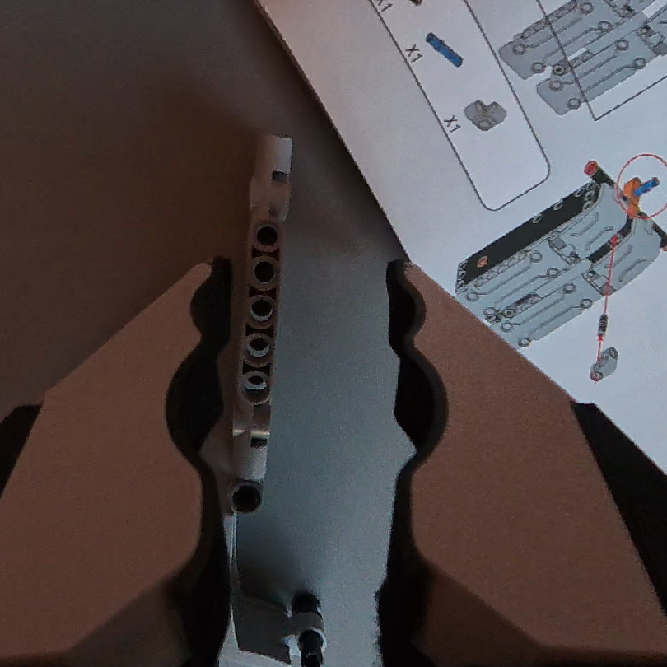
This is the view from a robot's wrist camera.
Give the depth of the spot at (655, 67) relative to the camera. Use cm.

15.8 cm

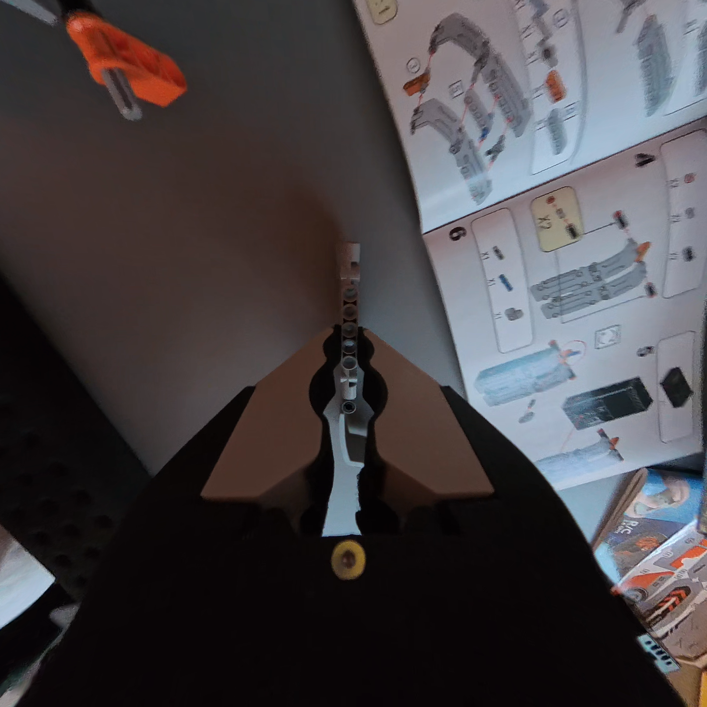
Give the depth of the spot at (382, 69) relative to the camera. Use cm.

11.1 cm

